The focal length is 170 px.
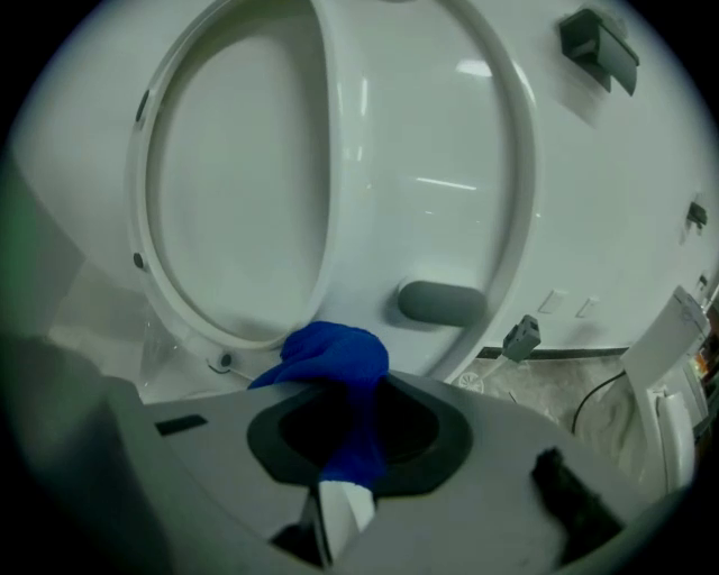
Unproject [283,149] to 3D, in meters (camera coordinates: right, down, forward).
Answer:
(-0.054, -0.094, 0.091)

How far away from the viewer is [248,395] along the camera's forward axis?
0.059 m

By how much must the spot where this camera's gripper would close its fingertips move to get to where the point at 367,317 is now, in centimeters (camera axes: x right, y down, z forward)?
(1.1, -3.0, 1.9)

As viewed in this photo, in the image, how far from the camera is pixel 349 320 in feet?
0.426

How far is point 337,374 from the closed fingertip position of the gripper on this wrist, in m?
0.019

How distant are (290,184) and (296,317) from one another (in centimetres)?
10.4

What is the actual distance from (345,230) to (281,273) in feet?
0.204

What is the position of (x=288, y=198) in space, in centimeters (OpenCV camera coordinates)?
(-5.1, -6.1, 10.3)

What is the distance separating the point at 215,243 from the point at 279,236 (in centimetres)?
8.0

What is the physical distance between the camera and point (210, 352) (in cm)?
16.2

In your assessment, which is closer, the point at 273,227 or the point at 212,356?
the point at 273,227

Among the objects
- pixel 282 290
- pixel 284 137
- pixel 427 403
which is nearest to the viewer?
pixel 427 403

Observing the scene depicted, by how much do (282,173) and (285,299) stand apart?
0.316 ft

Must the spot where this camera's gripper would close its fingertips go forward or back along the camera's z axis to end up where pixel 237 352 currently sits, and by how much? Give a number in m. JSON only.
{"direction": "forward", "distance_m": 0.054}

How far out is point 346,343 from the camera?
0.329ft

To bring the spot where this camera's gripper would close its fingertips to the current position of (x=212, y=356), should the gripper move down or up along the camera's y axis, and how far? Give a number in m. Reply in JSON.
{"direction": "down", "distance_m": 0.033}

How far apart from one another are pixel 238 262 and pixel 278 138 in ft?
0.345

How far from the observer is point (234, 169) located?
0.101m

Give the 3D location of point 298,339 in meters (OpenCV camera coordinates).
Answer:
(-0.044, 0.036, 0.110)

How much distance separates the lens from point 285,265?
0.122 metres

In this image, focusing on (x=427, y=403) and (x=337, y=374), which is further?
(x=337, y=374)

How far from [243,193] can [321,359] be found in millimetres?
137

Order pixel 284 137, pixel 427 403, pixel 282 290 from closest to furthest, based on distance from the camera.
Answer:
pixel 427 403
pixel 284 137
pixel 282 290

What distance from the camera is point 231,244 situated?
126 millimetres

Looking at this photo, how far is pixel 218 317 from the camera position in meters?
0.164

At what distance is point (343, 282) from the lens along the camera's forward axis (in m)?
0.119

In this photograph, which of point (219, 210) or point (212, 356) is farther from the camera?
point (212, 356)
